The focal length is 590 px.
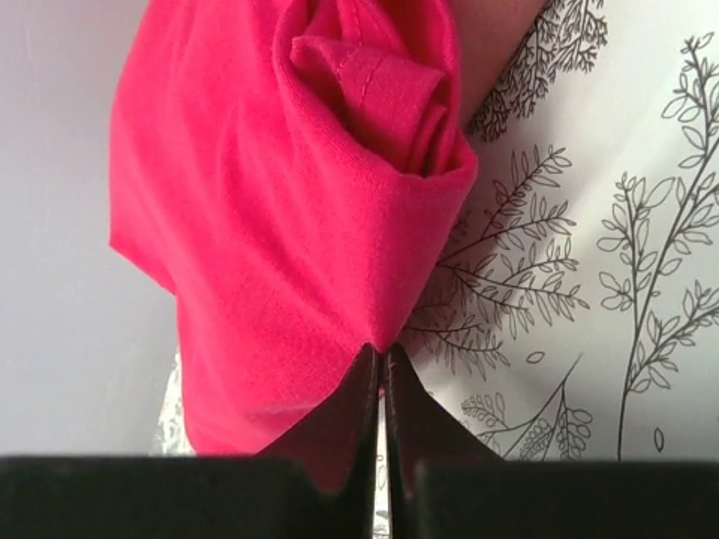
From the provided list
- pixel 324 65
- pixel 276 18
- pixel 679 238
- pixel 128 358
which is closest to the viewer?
pixel 679 238

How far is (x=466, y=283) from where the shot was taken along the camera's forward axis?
15.6 centimetres

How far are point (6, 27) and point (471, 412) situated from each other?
0.302 metres

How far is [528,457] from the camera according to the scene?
133 millimetres

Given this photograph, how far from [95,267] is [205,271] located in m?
0.296

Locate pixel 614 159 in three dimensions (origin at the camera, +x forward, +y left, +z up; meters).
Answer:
(0.114, -0.051, 0.022)

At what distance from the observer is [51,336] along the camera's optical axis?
1.579 feet

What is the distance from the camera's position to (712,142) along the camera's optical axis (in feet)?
0.317

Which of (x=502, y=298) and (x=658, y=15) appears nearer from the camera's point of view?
(x=658, y=15)

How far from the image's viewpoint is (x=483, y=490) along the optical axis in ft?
0.106

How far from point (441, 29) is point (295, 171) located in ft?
0.150

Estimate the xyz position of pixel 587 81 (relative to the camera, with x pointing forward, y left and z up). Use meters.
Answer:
(0.121, -0.048, 0.039)

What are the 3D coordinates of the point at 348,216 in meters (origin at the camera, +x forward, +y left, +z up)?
(0.125, 0.002, 0.011)

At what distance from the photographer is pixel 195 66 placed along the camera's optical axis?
0.184 metres

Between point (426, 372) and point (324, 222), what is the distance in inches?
2.41

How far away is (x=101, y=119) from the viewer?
35.7 centimetres

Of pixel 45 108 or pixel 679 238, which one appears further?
pixel 45 108

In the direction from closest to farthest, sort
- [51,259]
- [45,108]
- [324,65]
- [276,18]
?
[324,65] → [276,18] → [45,108] → [51,259]

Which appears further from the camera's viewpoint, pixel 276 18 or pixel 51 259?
pixel 51 259

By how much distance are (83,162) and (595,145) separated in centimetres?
34.0

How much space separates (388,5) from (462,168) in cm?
4.0

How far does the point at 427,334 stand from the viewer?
0.171 metres

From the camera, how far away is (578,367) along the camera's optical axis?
0.396ft
